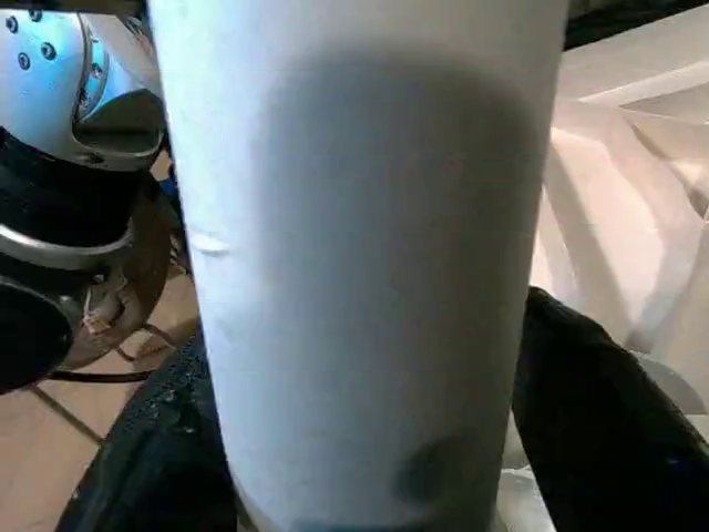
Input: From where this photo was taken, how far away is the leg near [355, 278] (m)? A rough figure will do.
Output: 0.05m
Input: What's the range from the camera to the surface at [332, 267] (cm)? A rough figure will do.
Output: 5cm
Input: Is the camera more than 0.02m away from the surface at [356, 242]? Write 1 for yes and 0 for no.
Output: 1
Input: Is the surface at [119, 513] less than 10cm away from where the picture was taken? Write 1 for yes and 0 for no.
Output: 1
